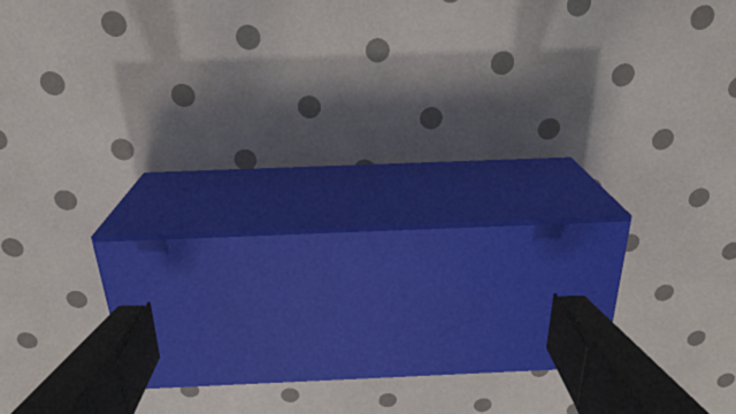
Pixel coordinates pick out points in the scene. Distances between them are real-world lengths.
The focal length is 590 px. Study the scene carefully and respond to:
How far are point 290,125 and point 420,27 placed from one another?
0.047 metres

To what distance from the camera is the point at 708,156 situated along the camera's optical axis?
0.609 ft

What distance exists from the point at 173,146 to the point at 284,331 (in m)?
0.066

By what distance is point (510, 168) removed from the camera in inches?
6.89

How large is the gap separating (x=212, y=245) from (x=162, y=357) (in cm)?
3.6

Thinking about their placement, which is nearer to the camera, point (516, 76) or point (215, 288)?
point (215, 288)

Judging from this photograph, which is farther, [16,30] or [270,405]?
[270,405]

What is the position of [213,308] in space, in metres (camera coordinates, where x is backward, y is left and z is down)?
(-0.149, 0.039, 0.026)

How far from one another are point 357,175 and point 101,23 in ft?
0.265

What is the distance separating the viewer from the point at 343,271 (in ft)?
0.480

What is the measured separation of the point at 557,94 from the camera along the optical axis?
175mm

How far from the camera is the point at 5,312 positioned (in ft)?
0.650

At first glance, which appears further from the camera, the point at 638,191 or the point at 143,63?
the point at 638,191

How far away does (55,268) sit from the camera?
192mm

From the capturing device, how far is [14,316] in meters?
0.199

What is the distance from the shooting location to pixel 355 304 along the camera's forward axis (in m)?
0.150

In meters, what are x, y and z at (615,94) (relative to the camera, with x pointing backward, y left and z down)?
(-0.176, -0.073, -0.033)
